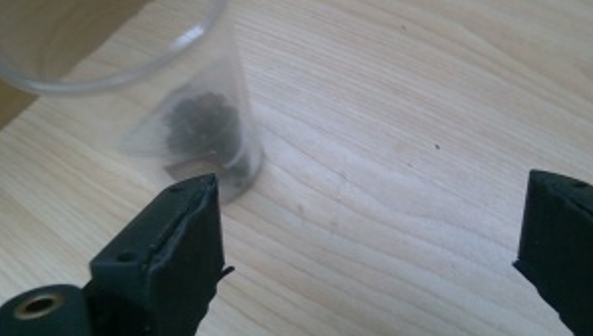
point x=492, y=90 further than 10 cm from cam Yes
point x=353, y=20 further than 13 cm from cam Yes
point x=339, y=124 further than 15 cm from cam Yes
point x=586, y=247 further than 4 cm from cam Yes
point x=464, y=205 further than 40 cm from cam No
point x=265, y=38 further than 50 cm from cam No
